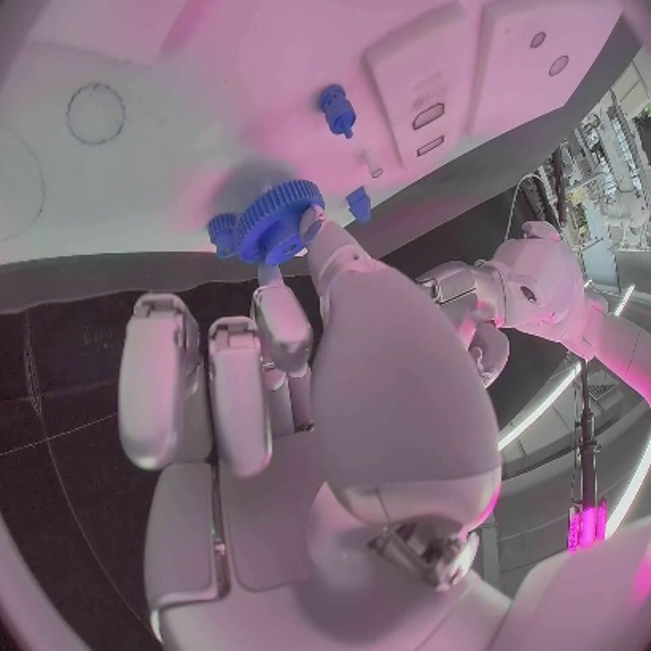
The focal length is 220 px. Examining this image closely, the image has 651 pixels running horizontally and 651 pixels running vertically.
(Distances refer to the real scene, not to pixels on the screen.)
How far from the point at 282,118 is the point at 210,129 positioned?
0.035 meters

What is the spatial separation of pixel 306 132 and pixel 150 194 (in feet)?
0.301

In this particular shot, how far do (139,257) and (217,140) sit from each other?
0.106 metres

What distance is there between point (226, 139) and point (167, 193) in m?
0.044

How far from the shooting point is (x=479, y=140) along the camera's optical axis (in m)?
0.155

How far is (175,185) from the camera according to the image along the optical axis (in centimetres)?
9.0

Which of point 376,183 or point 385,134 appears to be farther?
point 376,183

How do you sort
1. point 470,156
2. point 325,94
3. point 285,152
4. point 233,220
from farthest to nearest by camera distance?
point 470,156
point 233,220
point 285,152
point 325,94

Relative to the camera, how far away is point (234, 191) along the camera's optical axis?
121 millimetres

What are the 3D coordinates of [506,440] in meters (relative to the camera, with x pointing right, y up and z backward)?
(1.917, -1.032, -1.699)

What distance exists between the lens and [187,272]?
19.1 centimetres

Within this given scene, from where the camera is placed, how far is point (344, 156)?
0.438 feet

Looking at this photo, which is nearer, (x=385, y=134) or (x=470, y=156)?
(x=385, y=134)

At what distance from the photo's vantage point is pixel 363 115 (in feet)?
0.329

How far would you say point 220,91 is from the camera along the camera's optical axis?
0.058 meters

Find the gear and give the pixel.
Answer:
[266,222]

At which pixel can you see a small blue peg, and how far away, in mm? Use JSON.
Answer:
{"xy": [336, 110], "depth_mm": 80}

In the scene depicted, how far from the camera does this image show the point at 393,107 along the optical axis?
90mm

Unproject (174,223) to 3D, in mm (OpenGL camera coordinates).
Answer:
(-102, 53, -117)
